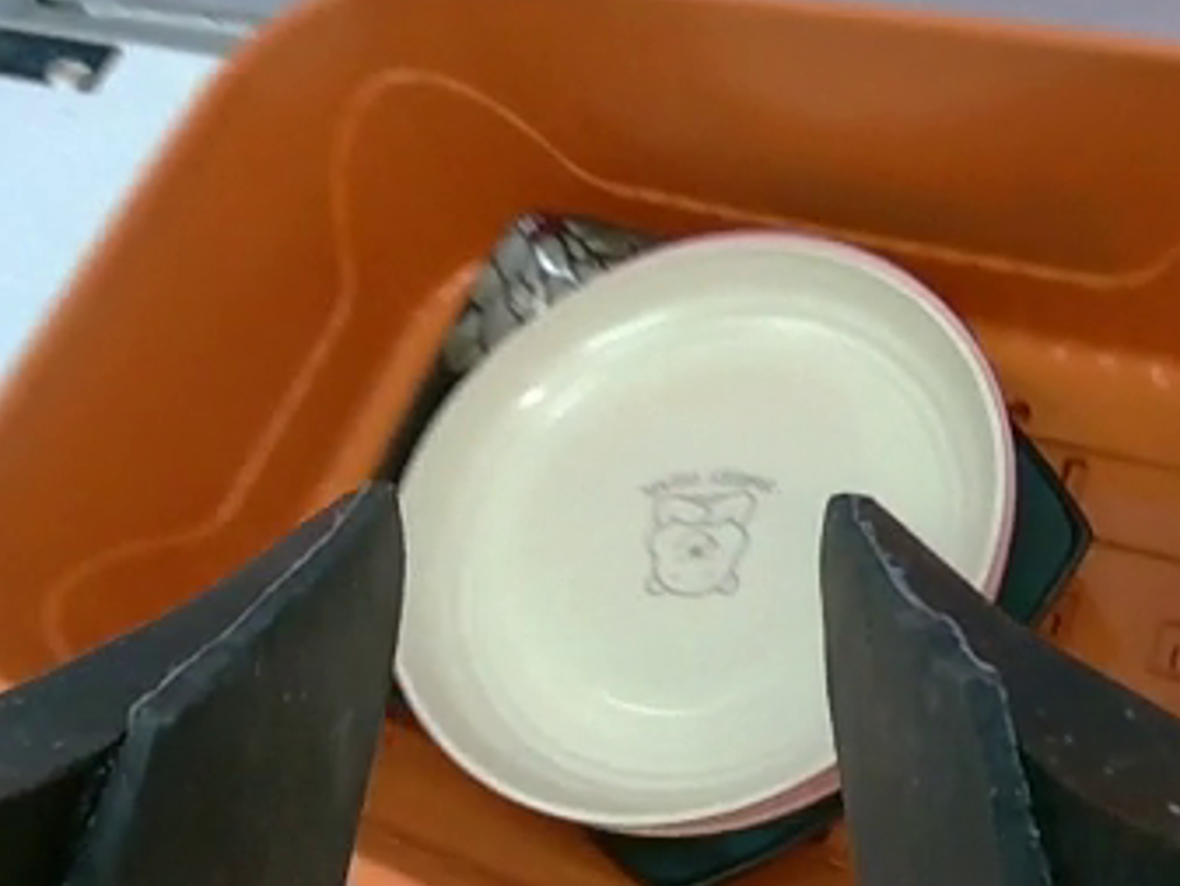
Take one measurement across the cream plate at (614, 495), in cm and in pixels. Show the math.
True size: about 19.6 cm
Opposite edges: (483, 778), (901, 274)
Apparent size = sqrt((901 - 483)^2 + (778 - 274)^2) = 655 px
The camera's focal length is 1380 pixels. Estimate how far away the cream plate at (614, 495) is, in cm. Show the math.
Distance = focal length * true size / apparent size = 1380 * 19.6 / 655 = 41.3 cm
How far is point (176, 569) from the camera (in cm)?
48.1
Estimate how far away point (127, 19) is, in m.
0.792
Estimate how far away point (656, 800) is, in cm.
37.6
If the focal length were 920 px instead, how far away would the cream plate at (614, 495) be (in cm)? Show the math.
Distance = focal length * true size / apparent size = 920 * 19.6 / 655 = 27.5 cm
